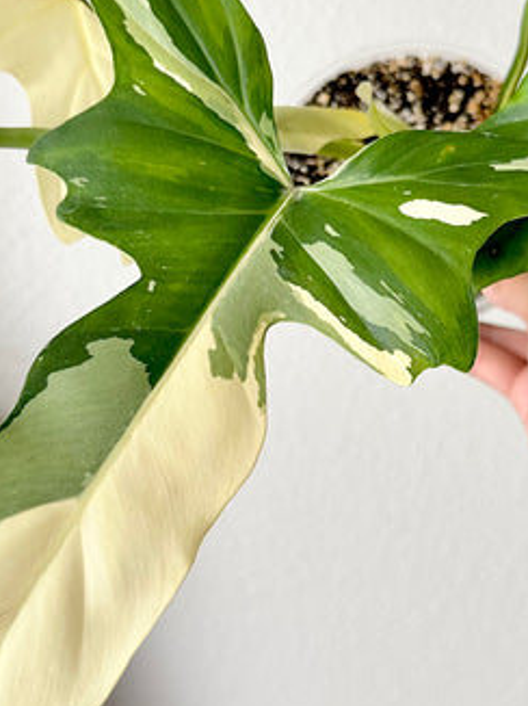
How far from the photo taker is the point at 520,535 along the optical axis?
3.56 ft

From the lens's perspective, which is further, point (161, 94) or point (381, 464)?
point (381, 464)

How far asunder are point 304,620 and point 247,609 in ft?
0.18

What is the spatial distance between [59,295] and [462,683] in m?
0.53

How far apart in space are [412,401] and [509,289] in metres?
0.46

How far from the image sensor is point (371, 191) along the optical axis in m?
0.36

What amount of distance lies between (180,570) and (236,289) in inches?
3.8

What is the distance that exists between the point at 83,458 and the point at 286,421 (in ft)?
2.38

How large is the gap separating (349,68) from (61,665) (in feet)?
1.99

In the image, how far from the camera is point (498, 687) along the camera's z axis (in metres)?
1.13

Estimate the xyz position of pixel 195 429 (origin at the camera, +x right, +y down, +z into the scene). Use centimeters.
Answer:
(-2, 2, 34)

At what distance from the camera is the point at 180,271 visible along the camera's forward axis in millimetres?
373

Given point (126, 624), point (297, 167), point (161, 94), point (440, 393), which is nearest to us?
point (126, 624)

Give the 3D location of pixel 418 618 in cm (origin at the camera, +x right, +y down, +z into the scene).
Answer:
(15, 25, 111)

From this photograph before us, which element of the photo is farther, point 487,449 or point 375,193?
point 487,449

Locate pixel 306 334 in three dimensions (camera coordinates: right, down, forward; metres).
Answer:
(0.04, -0.02, 1.03)

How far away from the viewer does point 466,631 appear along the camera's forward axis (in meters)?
1.11

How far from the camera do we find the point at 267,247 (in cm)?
38

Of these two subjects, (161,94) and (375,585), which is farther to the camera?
(375,585)

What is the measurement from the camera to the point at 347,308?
35 centimetres

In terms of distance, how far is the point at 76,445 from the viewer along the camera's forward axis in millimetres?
336

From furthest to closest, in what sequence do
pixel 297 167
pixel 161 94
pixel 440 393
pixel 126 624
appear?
pixel 440 393, pixel 297 167, pixel 161 94, pixel 126 624

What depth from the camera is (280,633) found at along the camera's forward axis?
111 cm
